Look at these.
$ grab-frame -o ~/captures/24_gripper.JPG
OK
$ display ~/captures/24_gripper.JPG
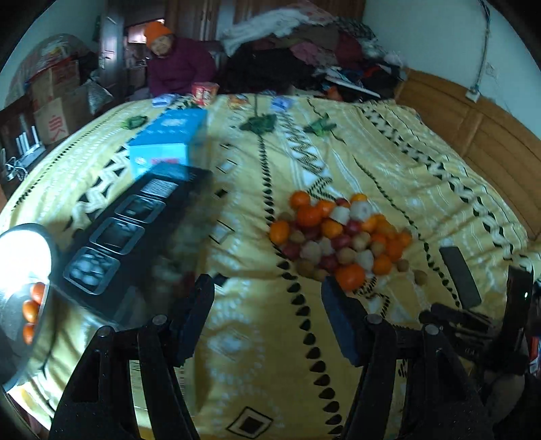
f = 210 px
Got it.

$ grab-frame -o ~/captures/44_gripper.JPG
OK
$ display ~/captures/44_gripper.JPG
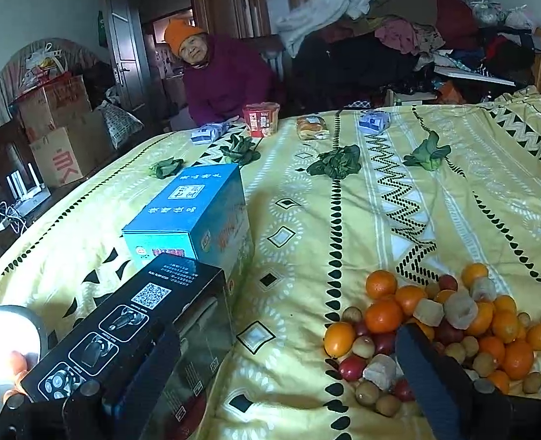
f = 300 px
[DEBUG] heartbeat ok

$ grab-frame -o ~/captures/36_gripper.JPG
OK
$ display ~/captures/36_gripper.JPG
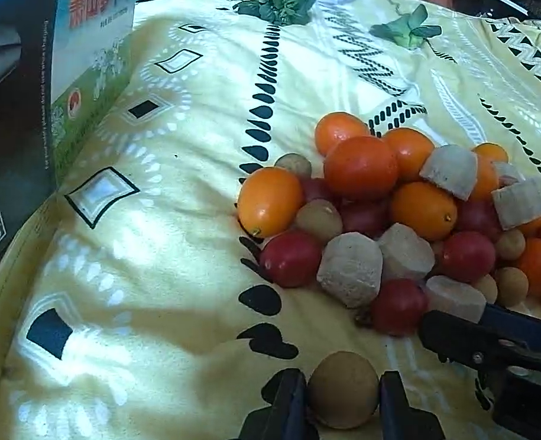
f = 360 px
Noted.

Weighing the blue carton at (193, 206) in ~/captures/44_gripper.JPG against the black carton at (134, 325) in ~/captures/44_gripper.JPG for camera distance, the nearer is the black carton.
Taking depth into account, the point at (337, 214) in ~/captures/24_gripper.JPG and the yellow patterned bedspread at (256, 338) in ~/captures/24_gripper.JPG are 8 inches apart.
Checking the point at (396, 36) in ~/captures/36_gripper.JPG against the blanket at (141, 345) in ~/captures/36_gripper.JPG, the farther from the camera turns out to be the point at (396, 36) in ~/captures/36_gripper.JPG.
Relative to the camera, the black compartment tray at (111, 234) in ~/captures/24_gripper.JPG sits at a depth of 5 inches.
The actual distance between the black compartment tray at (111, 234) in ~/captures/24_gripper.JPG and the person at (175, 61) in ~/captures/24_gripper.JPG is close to 55 inches.
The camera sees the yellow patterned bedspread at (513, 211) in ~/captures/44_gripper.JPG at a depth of 17 inches.
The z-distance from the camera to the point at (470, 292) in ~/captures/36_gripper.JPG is 6 inches.
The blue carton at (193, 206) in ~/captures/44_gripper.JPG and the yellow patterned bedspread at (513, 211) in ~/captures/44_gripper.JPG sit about 22 inches from each other.
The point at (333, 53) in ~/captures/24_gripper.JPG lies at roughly 41 inches from the camera.
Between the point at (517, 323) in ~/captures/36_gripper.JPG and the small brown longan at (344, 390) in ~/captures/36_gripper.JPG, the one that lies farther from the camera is the point at (517, 323) in ~/captures/36_gripper.JPG.
